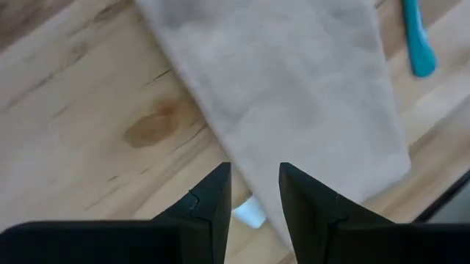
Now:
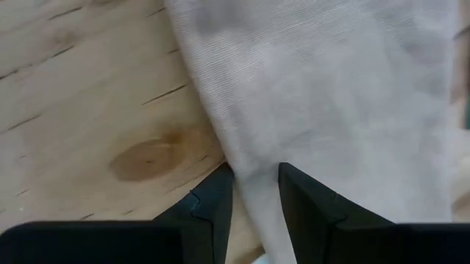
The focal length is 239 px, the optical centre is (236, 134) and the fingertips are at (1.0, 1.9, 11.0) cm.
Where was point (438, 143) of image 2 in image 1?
[380, 89]
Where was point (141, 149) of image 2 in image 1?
[144, 122]
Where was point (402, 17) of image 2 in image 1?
out of view
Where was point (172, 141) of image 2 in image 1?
[167, 113]
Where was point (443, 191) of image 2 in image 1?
[396, 130]
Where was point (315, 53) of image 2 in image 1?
[261, 30]
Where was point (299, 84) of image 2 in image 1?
[254, 57]
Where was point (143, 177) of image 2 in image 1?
[150, 143]
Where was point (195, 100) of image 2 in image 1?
[176, 78]
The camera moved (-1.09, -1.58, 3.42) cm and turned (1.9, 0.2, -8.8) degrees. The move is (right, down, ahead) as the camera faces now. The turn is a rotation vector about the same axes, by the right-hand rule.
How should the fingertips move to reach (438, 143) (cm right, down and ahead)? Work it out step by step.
Same point in image 1: (380, 89)
Lens distortion: small
Corrected for the turn = (380, 89) rotated by (-1.9, -0.2, 8.8) degrees = (383, 120)
Shift in x = 383 - 438 = -55 px
Pixels from centre = 383 - 236 = 147 px
Depth = (focal length * move right - pixels from centre * move ahead) / shift = (239 * (-1.09) - 147 * 3.42) / (-55) = (-260.51 - 502.74) / (-55) = -763.25 / (-55) = 13.9 cm
Right of the camera ≈ 11.9 cm
Down from the camera ≈ 0.6 cm
From the fingertips = (right, down, depth) - fingertips = (11.9, 0.6, 13.9) - (1.0, 1.9, 11.0) = (10.9, -1.3, 2.9) cm
Is that point where the fingertips would close? no
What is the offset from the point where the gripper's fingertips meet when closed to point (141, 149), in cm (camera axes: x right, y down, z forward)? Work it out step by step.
Same point in image 1: (144, 122)
Lens distortion: small
Corrected for the turn = (144, 122) rotated by (-1.9, -0.2, 8.8) degrees = (146, 116)
Shift in y = 116 - 149 = -33 px
Pixels from centre = 116 - 134 = -18 px
Depth = (focal length * move down - pixels from centre * move ahead) / shift = (239 * (-1.58) - (-18) * 3.42) / (-33) = (-377.62 - (-61.56)) / (-33) = -316.06 / (-33) = 9.6 cm
Right of the camera = (x - centre x) * depth / focal length = (141 - 236) * 9.6 / 239 = -3.8 cm
Down from the camera = (y - centre y) * depth / focal length = (149 - 134) * 9.6 / 239 = 0.6 cm
From the fingertips = (right, down, depth) - fingertips = (-3.8, 0.6, 9.6) - (1.0, 1.9, 11.0) = (-4.8, -1.3, -1.4) cm
Is that point where the fingertips would close? maybe
